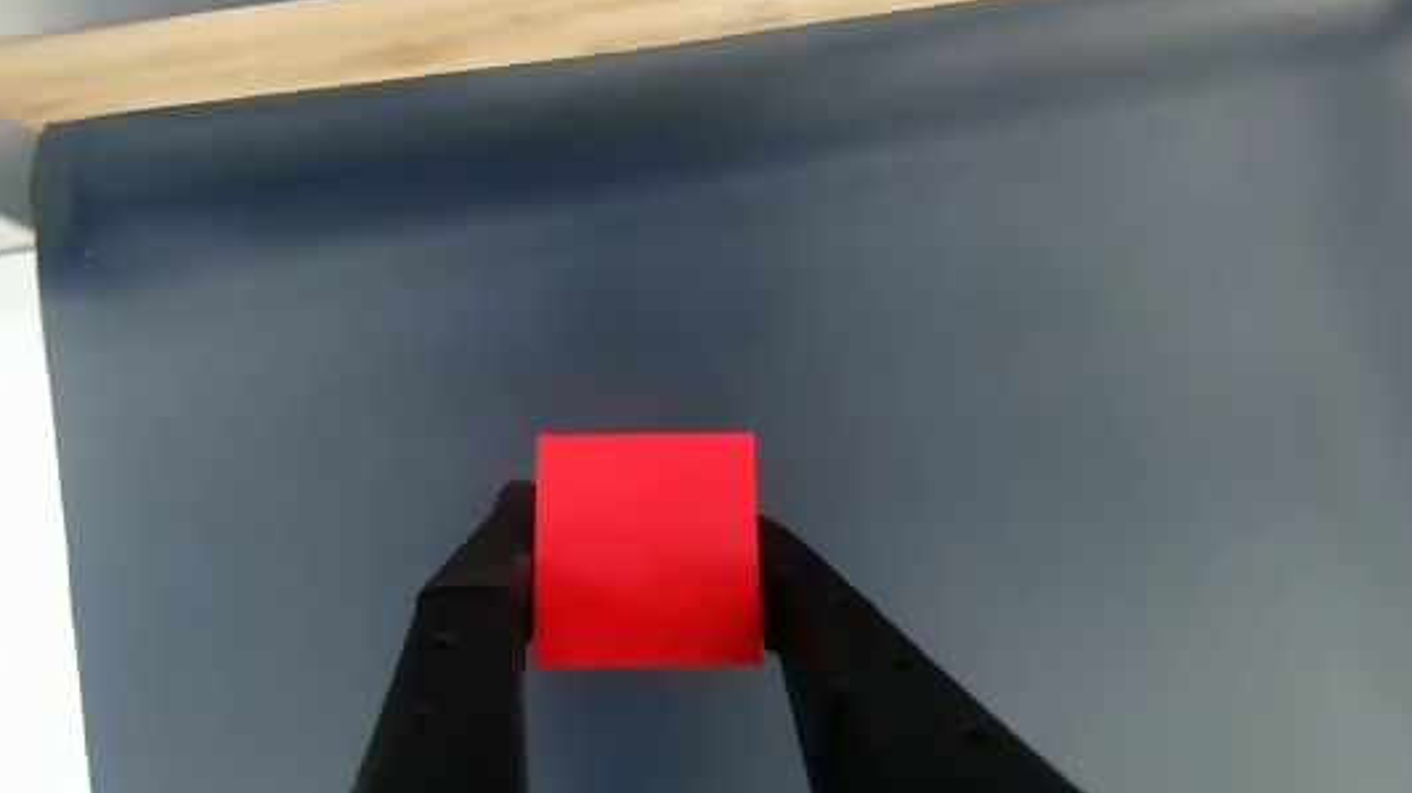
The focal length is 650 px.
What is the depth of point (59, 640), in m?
0.135
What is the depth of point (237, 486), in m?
0.143
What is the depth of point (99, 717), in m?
0.132
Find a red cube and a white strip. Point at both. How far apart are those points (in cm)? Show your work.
Red cube: pixel (648, 550), depth ≈ 11.2 cm
White strip: pixel (17, 598), depth ≈ 13.5 cm
Offset across the image ≈ 13.2 cm
Depth offset = 13.5 - 11.2 = 2.3 cm
Distance = sqrt(offset across the image^2 + depth offset^2) = sqrt(13.2^2 + 2.3^2) = 13.4 cm
